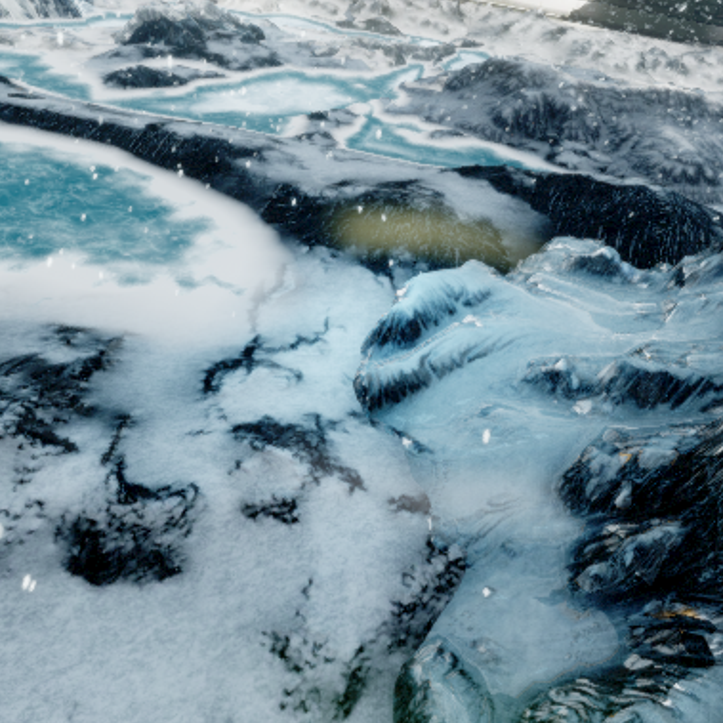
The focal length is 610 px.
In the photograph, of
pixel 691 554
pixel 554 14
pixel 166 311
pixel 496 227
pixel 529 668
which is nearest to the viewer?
pixel 691 554

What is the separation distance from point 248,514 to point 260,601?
837mm

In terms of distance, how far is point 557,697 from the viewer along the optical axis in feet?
13.2

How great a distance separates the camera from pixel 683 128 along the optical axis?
16115mm

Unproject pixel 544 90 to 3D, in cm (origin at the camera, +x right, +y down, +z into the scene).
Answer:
(517, -764, 1647)

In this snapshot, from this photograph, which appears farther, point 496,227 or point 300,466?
point 496,227

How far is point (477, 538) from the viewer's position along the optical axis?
18.2ft

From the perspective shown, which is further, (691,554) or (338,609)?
(338,609)

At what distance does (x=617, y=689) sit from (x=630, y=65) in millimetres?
27114

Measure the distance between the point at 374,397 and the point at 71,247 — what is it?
6.07m

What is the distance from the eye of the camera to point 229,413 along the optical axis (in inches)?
271

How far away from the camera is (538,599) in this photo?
4.84 meters

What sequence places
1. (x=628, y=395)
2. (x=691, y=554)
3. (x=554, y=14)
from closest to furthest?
(x=691, y=554), (x=628, y=395), (x=554, y=14)

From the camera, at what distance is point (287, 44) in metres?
21.2

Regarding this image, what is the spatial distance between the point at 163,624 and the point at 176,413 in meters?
2.40

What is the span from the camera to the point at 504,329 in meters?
7.69

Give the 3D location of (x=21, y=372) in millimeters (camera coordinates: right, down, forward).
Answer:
(-3673, 109, 7186)

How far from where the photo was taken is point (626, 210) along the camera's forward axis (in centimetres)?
1094

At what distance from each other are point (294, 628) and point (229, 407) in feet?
8.85

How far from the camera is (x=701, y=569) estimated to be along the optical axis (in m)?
3.95

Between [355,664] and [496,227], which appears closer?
[355,664]

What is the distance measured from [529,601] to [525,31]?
2768cm

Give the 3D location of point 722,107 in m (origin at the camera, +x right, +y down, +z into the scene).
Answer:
(11.02, -7.77, 17.29)
